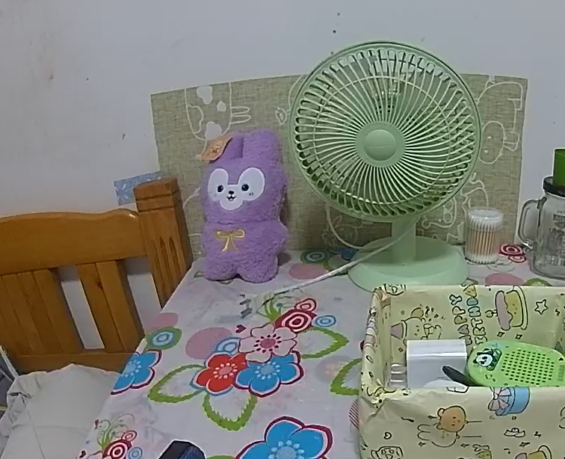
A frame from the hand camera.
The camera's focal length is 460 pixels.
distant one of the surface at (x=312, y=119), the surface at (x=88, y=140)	surface at (x=88, y=140)
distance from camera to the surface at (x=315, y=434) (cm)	38.4
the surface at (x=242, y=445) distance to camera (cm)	38.4
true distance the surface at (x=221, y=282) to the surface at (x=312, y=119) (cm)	30.5
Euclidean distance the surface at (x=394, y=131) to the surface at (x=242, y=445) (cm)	35.0
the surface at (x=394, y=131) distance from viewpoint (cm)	47.7
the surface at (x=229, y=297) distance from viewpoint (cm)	65.7
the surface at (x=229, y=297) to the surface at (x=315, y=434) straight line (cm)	30.5
